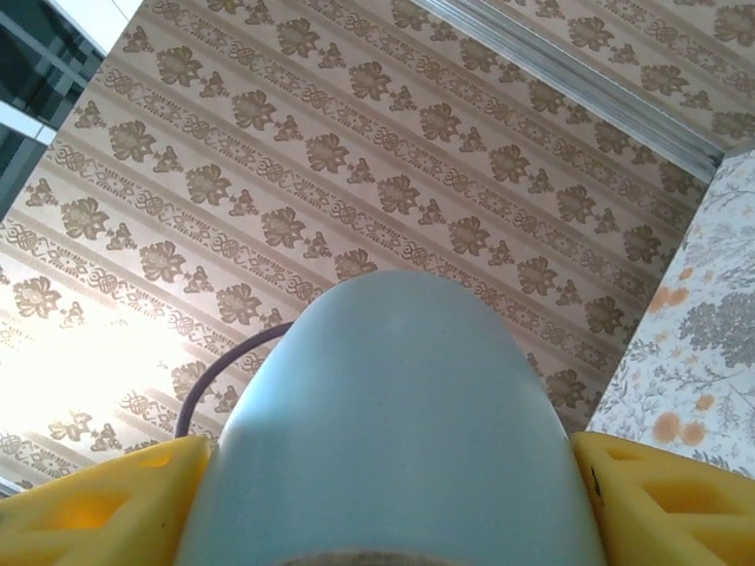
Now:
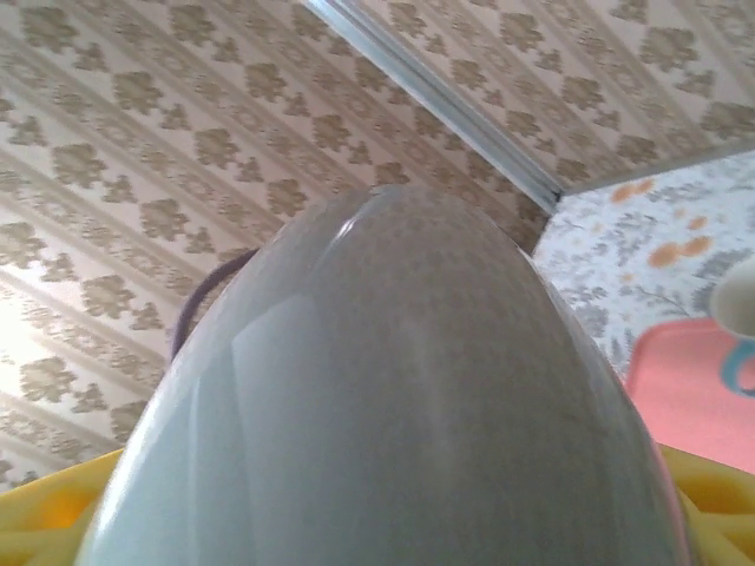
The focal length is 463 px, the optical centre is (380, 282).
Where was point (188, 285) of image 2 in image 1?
[307, 290]
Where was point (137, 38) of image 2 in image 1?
[250, 60]
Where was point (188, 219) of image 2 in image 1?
[304, 226]
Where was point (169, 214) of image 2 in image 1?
[287, 221]
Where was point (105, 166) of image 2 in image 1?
[230, 183]
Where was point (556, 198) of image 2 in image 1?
[714, 163]
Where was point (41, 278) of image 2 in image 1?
[184, 290]
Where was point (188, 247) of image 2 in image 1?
[306, 252]
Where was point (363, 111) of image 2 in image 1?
[472, 95]
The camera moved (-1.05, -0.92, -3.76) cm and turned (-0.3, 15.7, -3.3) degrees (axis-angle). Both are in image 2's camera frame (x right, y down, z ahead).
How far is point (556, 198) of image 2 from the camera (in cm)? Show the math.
In image 1: (714, 163)
Lens distortion: small
Corrected for the turn = (714, 163) rotated by (0.3, -15.7, 3.3) degrees = (555, 190)
Parallax in y = 190 - 198 = -8 px, too small to triangulate
Estimated depth ≈ 93.3 cm
